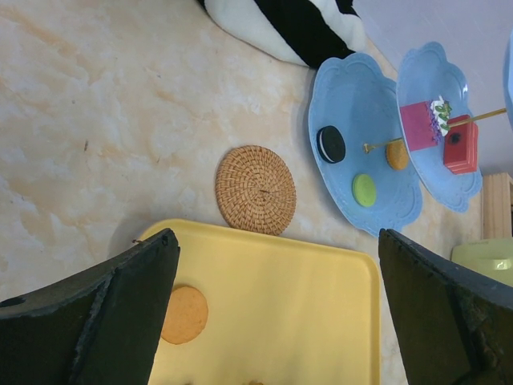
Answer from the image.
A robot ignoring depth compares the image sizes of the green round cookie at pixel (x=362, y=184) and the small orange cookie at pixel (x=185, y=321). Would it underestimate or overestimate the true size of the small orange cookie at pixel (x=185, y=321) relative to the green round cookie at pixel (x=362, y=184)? overestimate
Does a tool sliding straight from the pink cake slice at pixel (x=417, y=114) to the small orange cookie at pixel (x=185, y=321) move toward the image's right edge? no
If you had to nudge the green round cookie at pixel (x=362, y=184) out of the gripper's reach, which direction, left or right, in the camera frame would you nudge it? right
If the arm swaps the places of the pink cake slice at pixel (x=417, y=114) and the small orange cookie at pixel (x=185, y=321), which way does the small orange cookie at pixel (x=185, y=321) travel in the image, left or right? right
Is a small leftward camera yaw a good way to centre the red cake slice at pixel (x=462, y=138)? no
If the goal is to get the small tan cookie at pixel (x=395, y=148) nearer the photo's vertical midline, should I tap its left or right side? right
